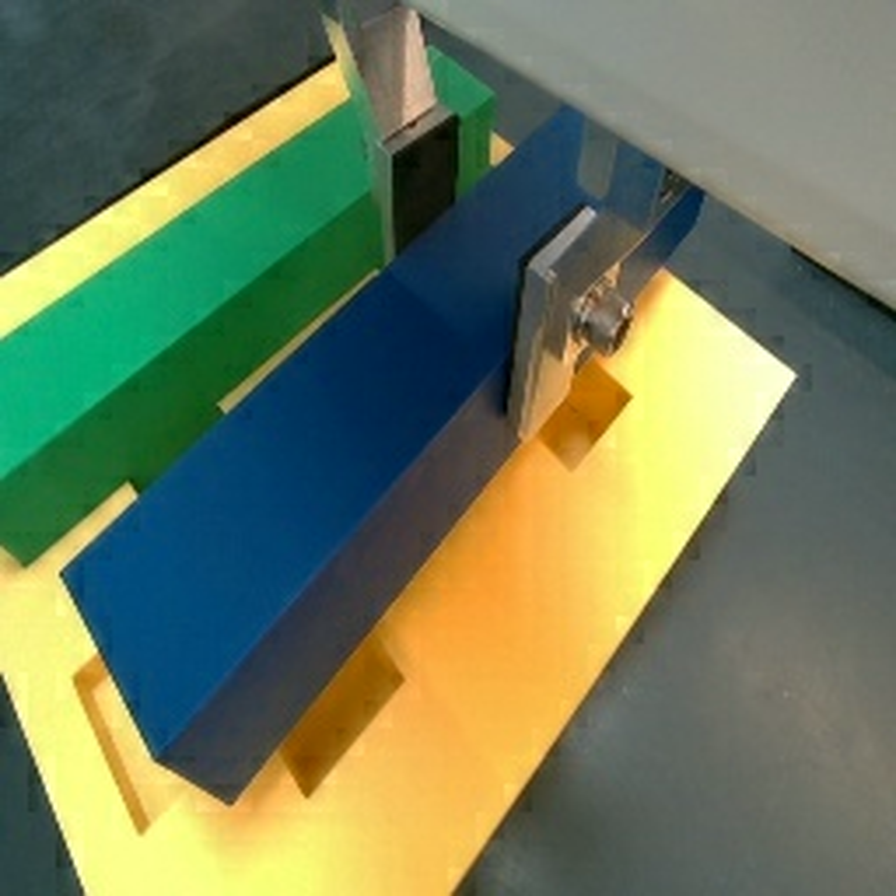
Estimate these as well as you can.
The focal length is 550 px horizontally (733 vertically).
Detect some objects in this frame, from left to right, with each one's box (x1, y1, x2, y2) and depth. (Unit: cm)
- green rectangular block: [0, 52, 494, 564]; 15.4 cm
- yellow board: [0, 276, 791, 896]; 13.7 cm

